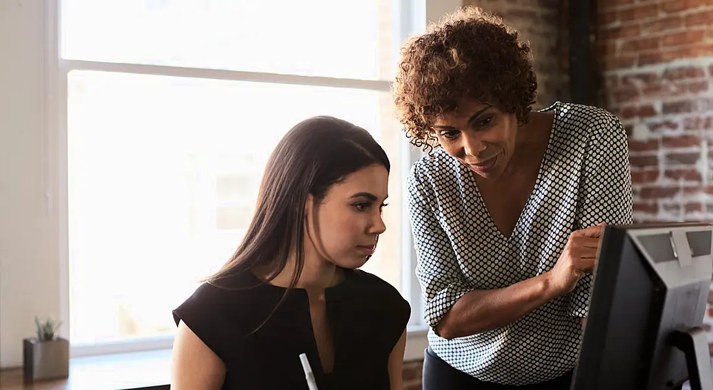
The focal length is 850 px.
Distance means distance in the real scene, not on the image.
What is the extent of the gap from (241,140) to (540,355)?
1.83 m

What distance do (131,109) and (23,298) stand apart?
79 centimetres

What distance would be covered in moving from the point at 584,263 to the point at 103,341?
2066 millimetres

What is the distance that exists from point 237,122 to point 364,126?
597 millimetres

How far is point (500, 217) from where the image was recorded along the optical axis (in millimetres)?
1994

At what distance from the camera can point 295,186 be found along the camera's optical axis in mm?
1658

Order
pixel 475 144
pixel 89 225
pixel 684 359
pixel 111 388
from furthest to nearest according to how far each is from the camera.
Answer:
pixel 89 225 → pixel 111 388 → pixel 475 144 → pixel 684 359

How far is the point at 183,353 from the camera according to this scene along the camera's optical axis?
160cm

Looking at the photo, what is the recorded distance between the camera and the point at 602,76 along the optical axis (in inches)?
158

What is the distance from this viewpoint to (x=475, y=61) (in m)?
1.77

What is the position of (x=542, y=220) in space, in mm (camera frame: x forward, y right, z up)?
(1909, 416, -57)

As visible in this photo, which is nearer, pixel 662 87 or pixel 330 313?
pixel 330 313

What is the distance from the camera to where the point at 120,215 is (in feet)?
10.4

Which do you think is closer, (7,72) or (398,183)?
(7,72)

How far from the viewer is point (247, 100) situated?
11.2 feet

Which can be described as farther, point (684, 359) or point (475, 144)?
point (475, 144)

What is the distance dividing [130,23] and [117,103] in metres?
0.30

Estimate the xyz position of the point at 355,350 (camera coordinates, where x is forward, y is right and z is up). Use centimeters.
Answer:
(177, 0, -32)

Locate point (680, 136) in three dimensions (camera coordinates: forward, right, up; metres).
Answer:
(3.63, 1.38, 0.25)

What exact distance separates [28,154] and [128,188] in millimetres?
423

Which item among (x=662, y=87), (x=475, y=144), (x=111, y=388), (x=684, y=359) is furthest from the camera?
(x=662, y=87)

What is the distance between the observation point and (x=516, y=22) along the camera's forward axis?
12.9ft

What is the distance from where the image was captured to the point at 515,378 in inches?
77.5
